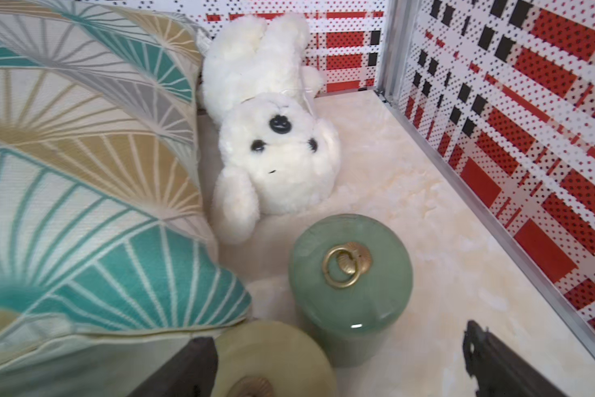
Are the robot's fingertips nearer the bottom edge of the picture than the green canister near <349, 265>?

yes

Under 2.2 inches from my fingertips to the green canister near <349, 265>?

no

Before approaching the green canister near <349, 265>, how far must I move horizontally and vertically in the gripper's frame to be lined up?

right by 0.2 inches; down by 0.8 inches

